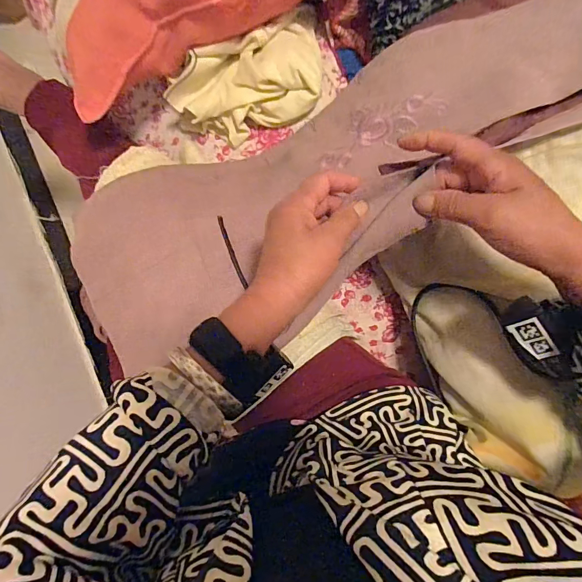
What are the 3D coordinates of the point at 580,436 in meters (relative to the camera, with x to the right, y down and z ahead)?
(0.255, 0.128, 0.343)

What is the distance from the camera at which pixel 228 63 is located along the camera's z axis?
488 mm

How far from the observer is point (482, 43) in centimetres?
36.1

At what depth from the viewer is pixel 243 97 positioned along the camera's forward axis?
48.3 cm

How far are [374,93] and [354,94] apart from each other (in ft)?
0.094

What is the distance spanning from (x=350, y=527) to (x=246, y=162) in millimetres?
417

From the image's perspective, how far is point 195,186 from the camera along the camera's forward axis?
1.518 ft

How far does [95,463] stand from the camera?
0.758ft

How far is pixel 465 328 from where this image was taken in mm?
393

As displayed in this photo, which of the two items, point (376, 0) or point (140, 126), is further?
point (140, 126)

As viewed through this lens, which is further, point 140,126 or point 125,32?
point 140,126

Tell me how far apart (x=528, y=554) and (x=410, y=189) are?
246 millimetres

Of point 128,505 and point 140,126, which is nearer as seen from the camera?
point 128,505

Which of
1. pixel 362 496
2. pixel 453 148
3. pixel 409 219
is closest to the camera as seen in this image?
pixel 362 496

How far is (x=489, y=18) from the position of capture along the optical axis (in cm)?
36.2

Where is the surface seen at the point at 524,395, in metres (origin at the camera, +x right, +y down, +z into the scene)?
(0.217, 0.097, 0.362)

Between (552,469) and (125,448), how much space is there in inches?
13.64

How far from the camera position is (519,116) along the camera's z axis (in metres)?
0.354

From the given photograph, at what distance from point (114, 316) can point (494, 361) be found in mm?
383

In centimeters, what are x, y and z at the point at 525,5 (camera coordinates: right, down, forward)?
(21.3, -26.0, 35.5)

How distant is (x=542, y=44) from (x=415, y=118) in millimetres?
119

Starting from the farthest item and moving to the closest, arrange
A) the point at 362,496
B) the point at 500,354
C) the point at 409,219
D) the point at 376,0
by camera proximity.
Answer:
1. the point at 376,0
2. the point at 500,354
3. the point at 409,219
4. the point at 362,496

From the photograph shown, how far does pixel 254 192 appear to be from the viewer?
1.492 ft
